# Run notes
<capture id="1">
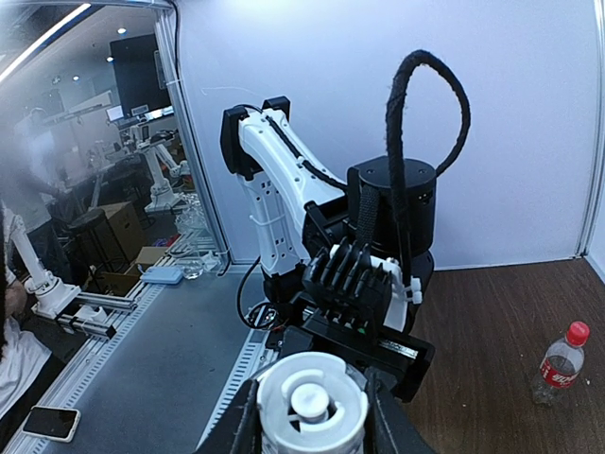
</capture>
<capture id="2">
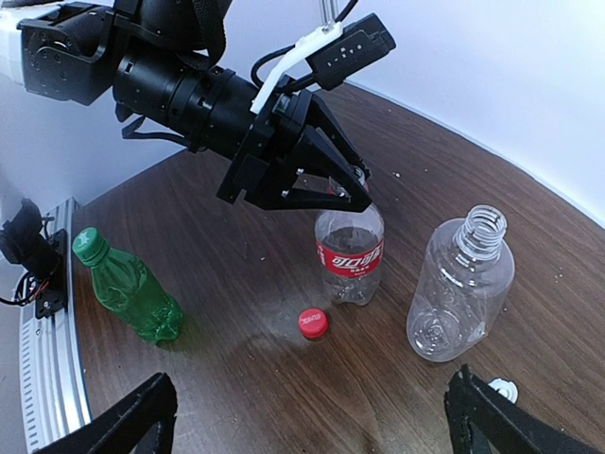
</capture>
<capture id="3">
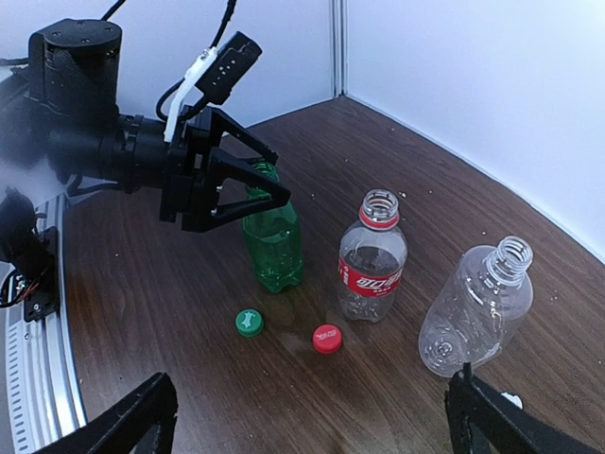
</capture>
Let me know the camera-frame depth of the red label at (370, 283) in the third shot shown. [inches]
about 10.7 inches

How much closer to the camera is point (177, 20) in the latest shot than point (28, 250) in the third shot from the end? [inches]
9.9 inches

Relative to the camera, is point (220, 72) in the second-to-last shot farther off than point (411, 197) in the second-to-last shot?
no

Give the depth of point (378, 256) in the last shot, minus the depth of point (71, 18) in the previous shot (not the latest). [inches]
4.6 inches

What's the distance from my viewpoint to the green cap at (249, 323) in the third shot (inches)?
about 13.0 inches

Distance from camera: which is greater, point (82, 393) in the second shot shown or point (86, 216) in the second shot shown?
point (86, 216) in the second shot shown

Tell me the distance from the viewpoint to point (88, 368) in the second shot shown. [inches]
about 12.3 inches

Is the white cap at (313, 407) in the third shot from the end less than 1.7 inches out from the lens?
no

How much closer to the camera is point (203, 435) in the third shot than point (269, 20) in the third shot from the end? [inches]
12.7 inches

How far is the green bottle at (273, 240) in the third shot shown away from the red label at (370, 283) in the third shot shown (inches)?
about 3.9 inches

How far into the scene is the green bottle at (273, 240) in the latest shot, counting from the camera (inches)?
about 11.9 inches

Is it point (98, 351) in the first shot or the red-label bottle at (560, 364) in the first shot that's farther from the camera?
point (98, 351) in the first shot

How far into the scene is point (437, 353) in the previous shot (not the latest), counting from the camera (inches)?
about 10.0 inches

